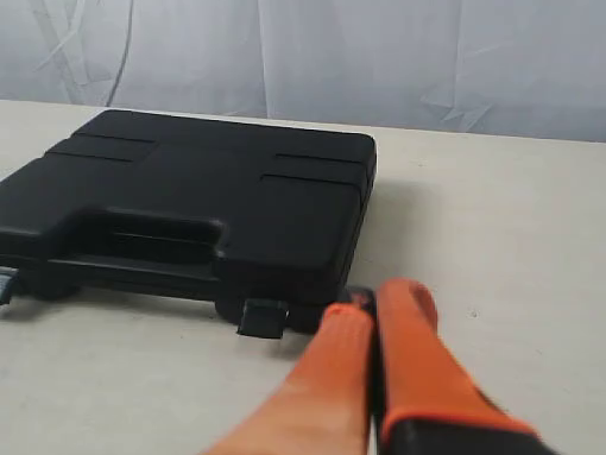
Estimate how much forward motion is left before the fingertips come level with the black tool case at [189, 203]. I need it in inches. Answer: Around 11in
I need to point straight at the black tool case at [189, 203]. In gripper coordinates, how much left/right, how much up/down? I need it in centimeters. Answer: Left 13cm and down 9cm
